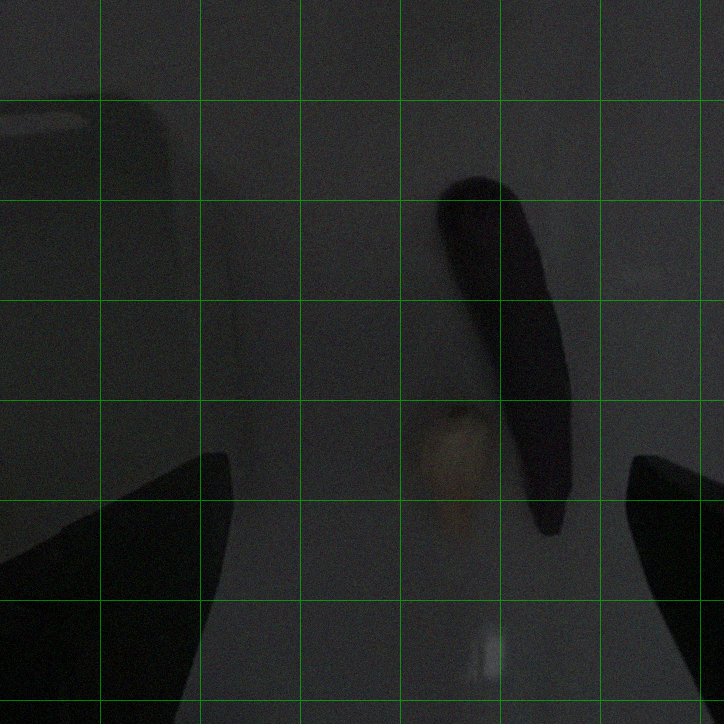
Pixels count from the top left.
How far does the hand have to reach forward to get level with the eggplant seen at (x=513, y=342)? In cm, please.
16.8 centimeters
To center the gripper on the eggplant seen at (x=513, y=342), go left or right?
Right
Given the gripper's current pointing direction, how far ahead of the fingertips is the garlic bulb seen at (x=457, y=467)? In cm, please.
15.4 centimeters
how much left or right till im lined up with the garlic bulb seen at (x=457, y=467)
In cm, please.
2.6 centimeters right
